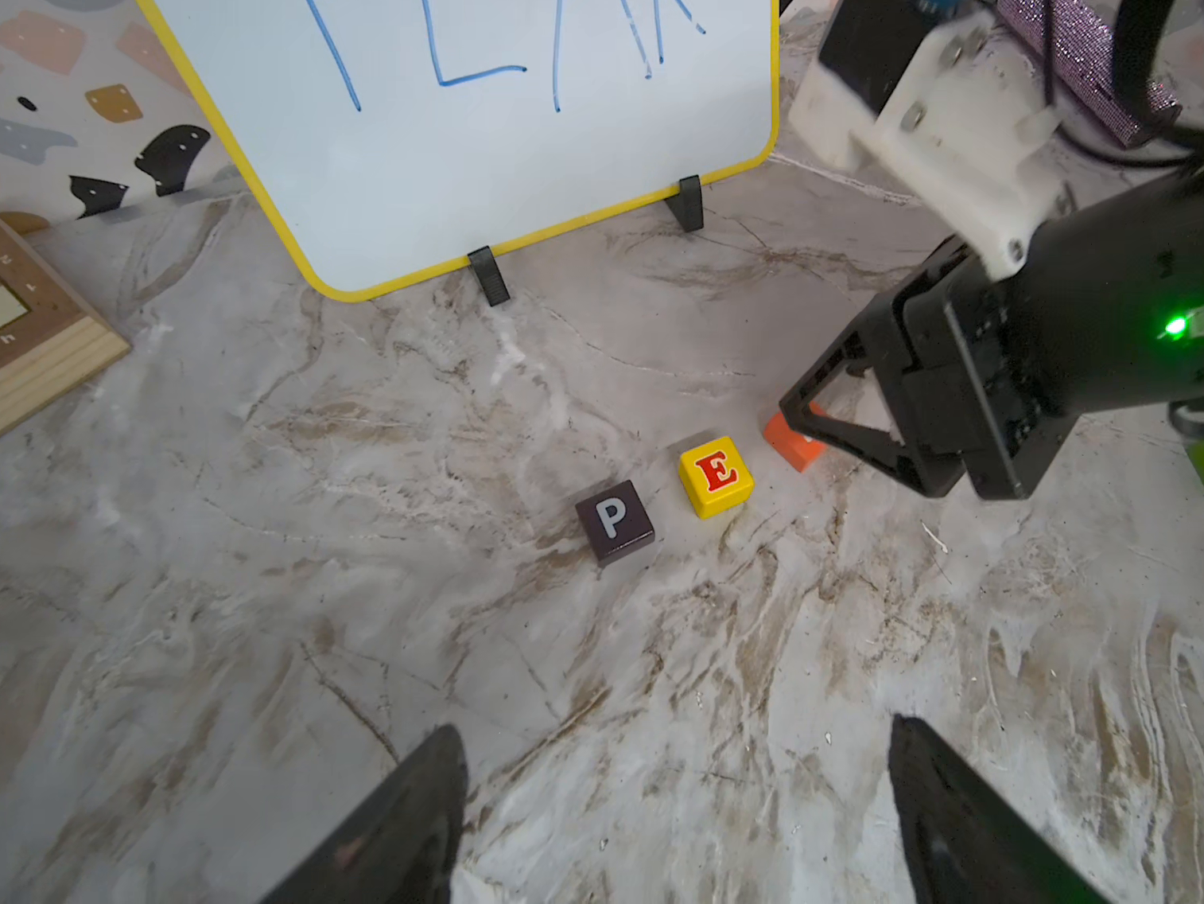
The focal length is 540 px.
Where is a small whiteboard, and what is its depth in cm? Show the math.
Position in the image: (446, 103)
Endpoints: (213, 124), (776, 124)
Span in the image = 776 - 213 = 563 px
Physical span ≈ 30.1 cm
Depth = focal length · physical span / span in the image = 540 · 30.1 / 563 = 28.9 cm
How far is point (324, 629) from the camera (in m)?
0.242
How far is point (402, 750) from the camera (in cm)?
22.4
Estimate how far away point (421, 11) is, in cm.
24.8
